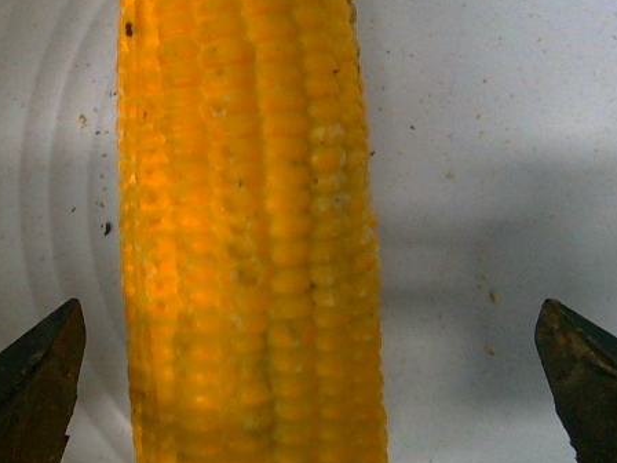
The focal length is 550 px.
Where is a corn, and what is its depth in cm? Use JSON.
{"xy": [249, 244], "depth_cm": 8.5}
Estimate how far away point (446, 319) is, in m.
0.133
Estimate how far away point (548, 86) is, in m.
0.129
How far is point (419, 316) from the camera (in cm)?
13.3
